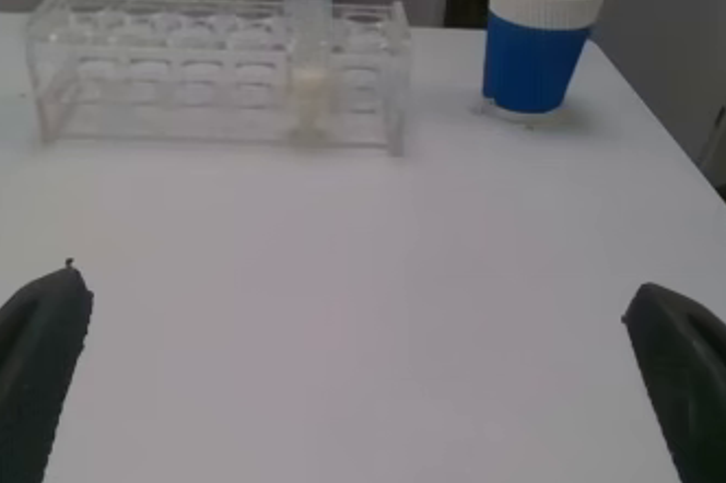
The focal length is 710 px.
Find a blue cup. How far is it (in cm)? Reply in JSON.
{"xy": [545, 16], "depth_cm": 45.4}
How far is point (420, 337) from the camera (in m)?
0.334
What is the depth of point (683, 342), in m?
0.105
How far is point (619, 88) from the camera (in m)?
0.560
